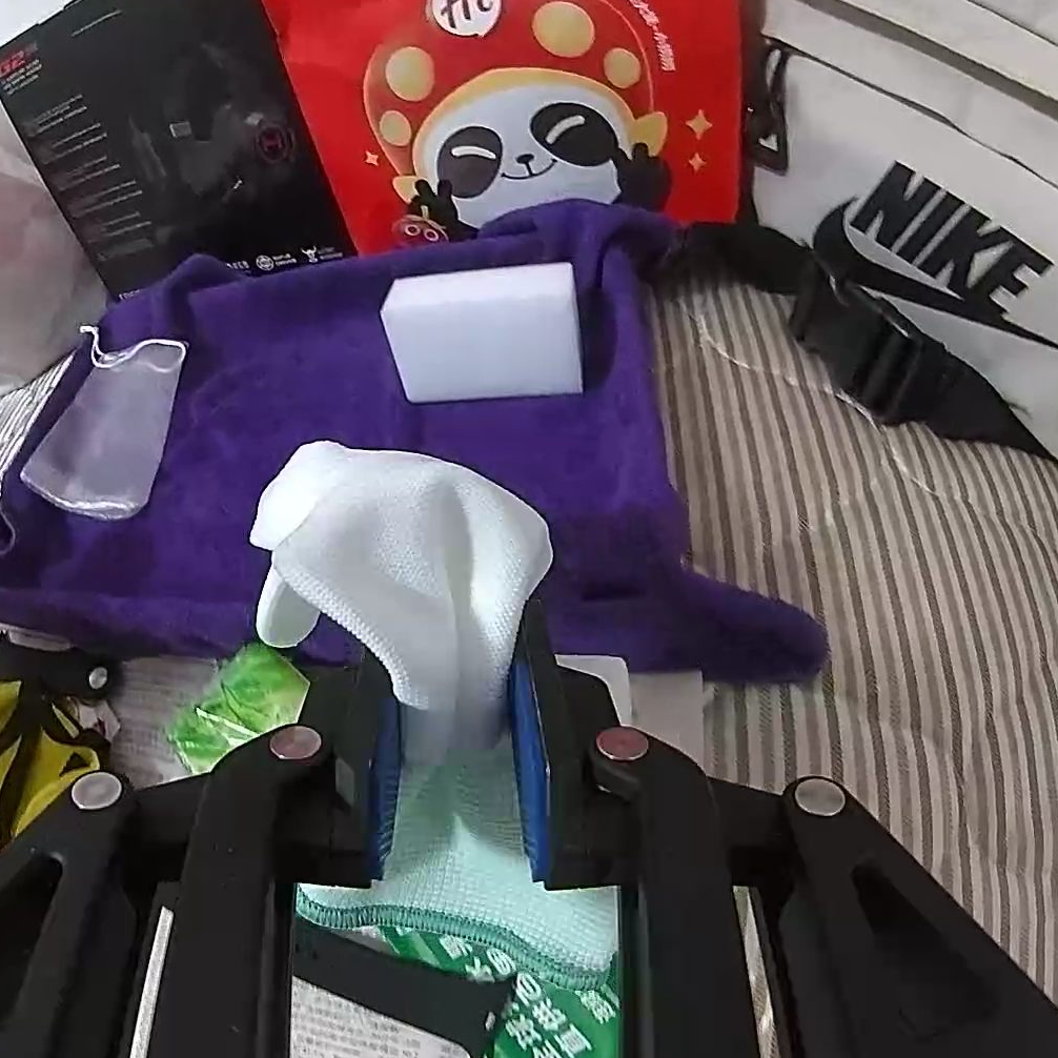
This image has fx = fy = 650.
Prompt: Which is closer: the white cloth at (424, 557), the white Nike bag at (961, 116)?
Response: the white cloth

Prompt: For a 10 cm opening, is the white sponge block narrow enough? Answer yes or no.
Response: yes

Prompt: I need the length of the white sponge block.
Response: approx. 8.1 cm

